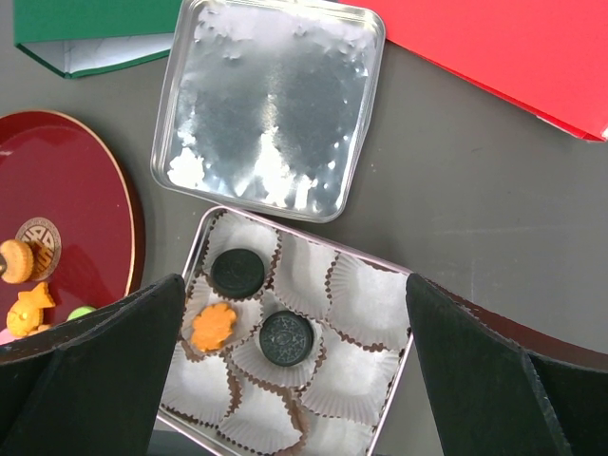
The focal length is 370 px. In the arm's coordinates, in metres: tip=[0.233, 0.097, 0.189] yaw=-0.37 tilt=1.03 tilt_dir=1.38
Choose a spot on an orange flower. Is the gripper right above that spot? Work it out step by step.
Orange flower: pixel (214, 325)
Where the gripper would land: (351, 280)
Offset right in the image ≈ -0.119 m
Offset up in the image ≈ -0.039 m
Image right, in the arm's axes = (cos(yaw), sin(yaw)) = (cos(-0.37), sin(-0.37)) = (0.932, -0.362)
Image up, in the arm's axes = (-sin(yaw), cos(yaw)) = (0.362, 0.932)
Move = offset right × image right + offset up × image up = -0.119 × (0.932, -0.362) + (-0.039) × (0.362, 0.932) = (-0.125, 0.007) m
Goal = tip + move = (0.233, 0.097) + (-0.125, 0.007) = (0.108, 0.104) m
Length of the move = √((-0.125)² + 0.007²) = 0.125 m
Lined up (within 0.02 m)? 0.125 ≥ 0.02, so no
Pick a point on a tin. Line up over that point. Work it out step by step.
Tin: pixel (367, 304)
Where the gripper would land: (351, 280)
Offset right in the image ≈ 0.010 m
Offset up in the image ≈ -0.018 m
Image right, in the arm's axes = (cos(yaw), sin(yaw)) = (cos(-0.37), sin(-0.37)) = (0.932, -0.362)
Image up, in the arm's axes = (-sin(yaw), cos(yaw)) = (0.362, 0.932)
Move = offset right × image right + offset up × image up = 0.010 × (0.932, -0.362) + (-0.018) × (0.362, 0.932) = (0.003, -0.020) m
Goal = tip + move = (0.233, 0.097) + (0.003, -0.020) = (0.236, 0.077) m
Length of the move = √(0.003² + (-0.020)²) = 0.02022 m
Lined up already (within 0.02 m)? 0.02022 ≥ 0.02, so no
